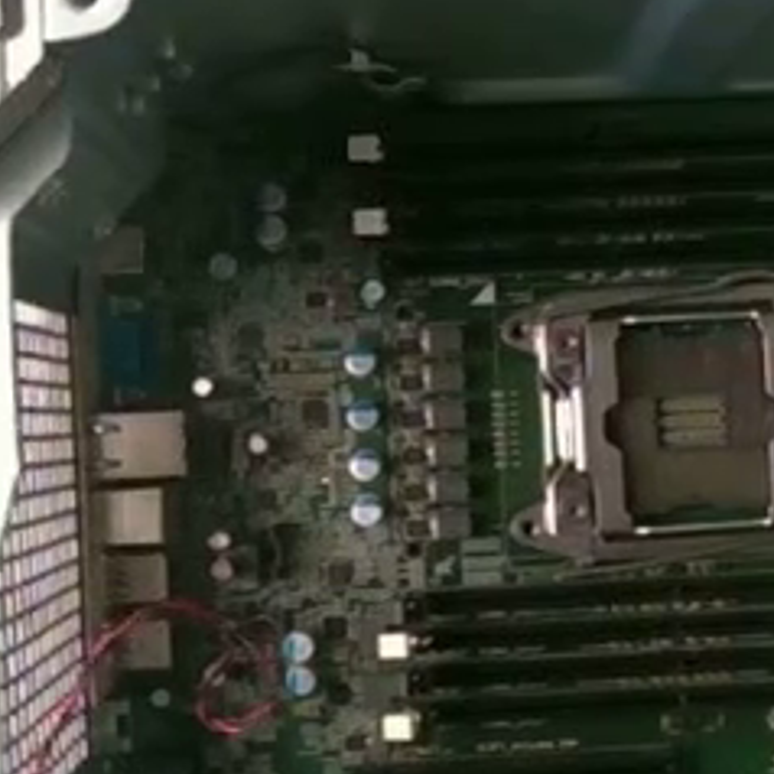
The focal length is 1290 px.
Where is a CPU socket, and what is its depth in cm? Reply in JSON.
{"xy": [694, 401], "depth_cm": 36.3}
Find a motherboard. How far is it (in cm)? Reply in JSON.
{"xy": [570, 460], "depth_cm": 35.8}
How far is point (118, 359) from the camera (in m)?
0.352
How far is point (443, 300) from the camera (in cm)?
36.4
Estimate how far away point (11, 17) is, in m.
0.214
